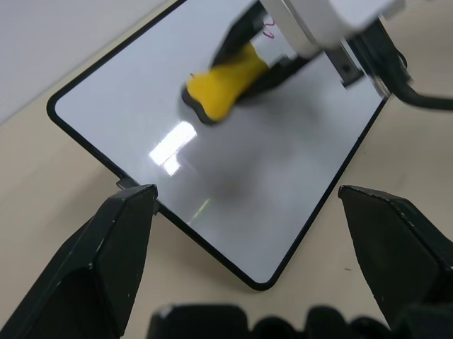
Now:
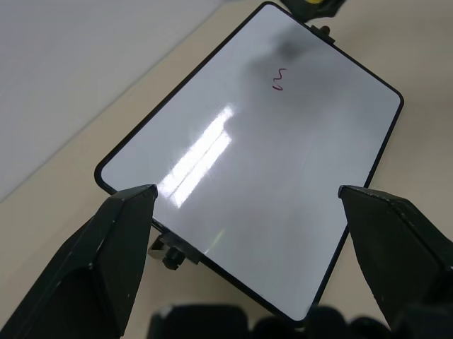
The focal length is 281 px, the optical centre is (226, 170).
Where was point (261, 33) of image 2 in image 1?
out of view
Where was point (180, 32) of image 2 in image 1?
out of view
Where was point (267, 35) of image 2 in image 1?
out of view
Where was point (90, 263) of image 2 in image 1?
on the gripper
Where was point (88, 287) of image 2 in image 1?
on the gripper
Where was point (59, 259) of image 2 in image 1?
on the gripper
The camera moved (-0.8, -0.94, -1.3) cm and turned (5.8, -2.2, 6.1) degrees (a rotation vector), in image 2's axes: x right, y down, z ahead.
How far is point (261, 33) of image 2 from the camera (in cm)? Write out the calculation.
Same point in image 1: out of view, so can't triangulate
Depth by eye: about 25.3 cm
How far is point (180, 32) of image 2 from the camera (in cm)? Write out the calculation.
Same point in image 1: out of view, so can't triangulate
Depth by eye: about 38.5 cm
